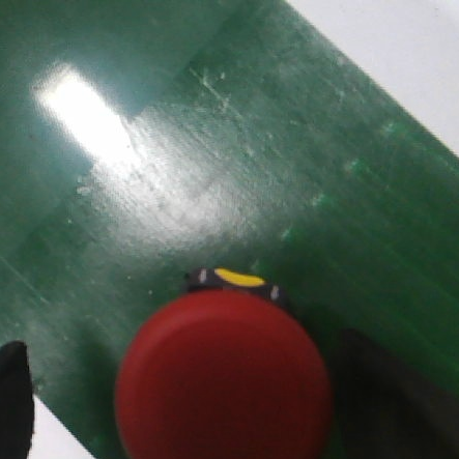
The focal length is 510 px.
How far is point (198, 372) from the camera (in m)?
0.11
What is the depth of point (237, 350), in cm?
10.9
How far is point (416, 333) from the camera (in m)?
0.15
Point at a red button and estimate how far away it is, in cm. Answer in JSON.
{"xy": [224, 391], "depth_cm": 10.9}
